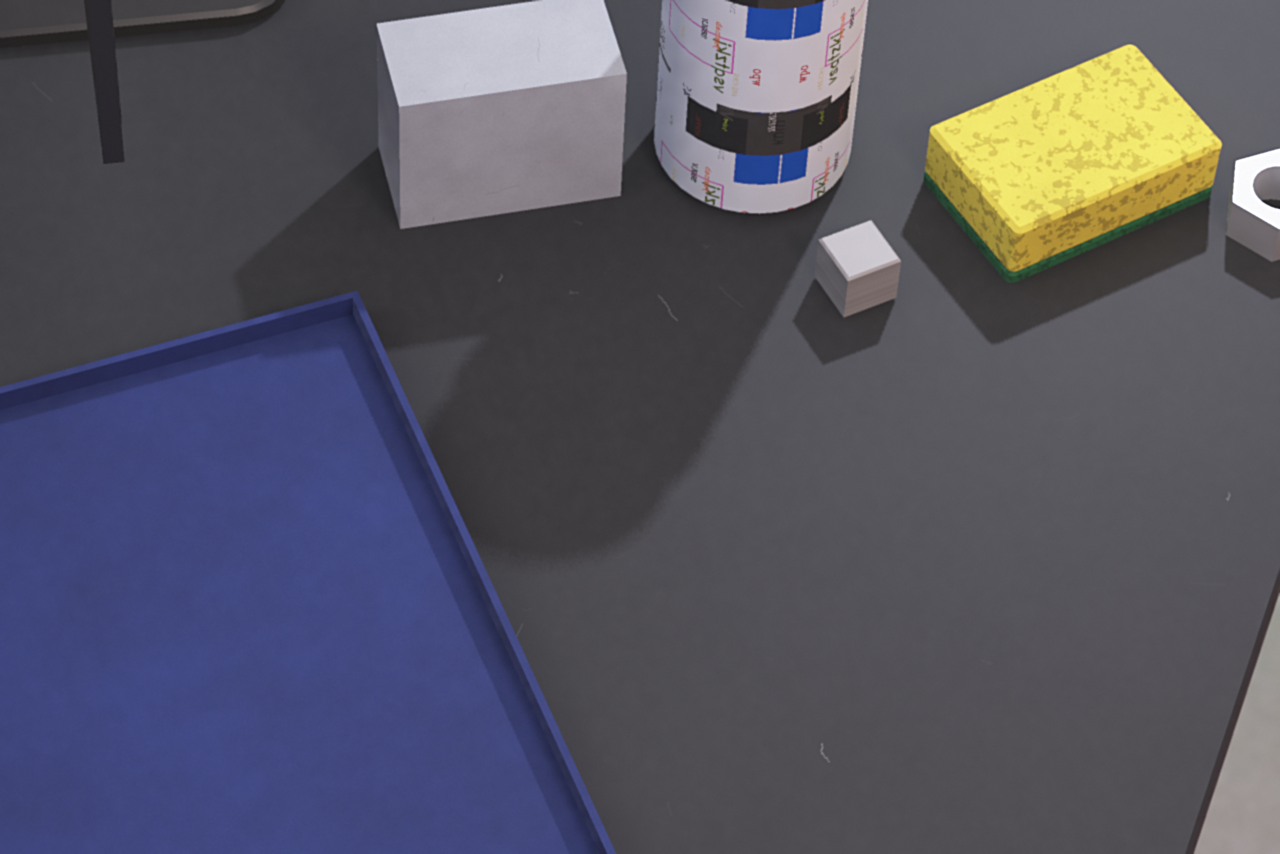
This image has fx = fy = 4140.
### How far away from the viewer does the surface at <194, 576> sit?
Around 1.54 meters

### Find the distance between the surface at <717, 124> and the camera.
Around 1.63 meters

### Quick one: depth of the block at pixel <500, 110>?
Around 1.62 meters

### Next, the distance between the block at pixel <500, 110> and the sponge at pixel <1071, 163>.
Around 0.23 meters

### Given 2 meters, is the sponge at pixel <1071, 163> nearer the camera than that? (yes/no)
Yes

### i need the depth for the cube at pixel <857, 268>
Around 1.63 meters

